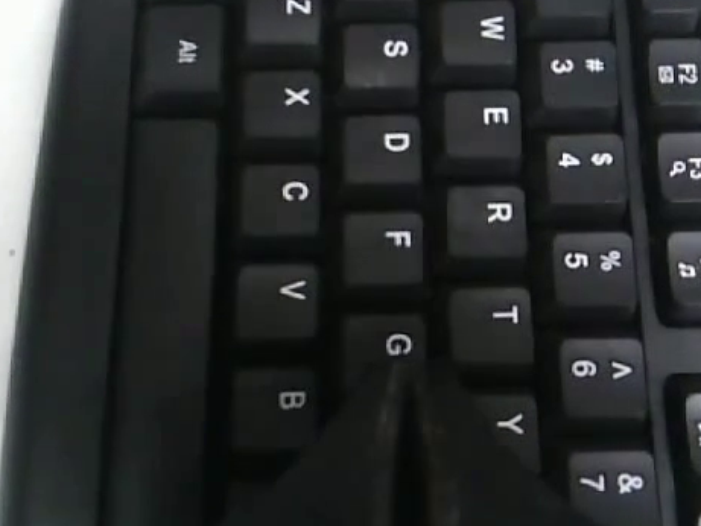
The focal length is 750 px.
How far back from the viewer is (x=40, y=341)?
0.463 feet

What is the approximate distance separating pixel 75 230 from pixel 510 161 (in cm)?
8.2

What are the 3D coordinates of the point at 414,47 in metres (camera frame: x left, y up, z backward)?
(-0.012, 0.042, -0.143)

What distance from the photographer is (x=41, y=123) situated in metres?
0.17

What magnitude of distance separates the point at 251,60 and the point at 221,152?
0.064ft

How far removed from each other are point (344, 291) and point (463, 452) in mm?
54

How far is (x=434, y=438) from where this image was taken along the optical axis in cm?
9.0

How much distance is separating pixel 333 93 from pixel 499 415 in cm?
6.8

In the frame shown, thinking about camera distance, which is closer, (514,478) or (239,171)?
(514,478)

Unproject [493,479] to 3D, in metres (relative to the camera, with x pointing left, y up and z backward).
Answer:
(-0.015, -0.023, -0.079)

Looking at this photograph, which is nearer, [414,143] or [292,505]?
[292,505]

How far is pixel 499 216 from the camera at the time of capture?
13.5 cm

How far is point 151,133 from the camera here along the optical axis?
0.14m

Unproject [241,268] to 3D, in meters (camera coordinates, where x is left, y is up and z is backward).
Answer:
(0.020, -0.001, -0.138)

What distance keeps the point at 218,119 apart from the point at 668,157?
85 mm

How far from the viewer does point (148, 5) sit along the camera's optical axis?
0.15 meters

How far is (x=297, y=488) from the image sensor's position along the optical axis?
0.255ft

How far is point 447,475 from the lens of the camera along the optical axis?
0.265 feet

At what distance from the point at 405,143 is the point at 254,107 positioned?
2.9 cm

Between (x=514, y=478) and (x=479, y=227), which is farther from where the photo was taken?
(x=479, y=227)

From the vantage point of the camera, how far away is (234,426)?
0.429 feet
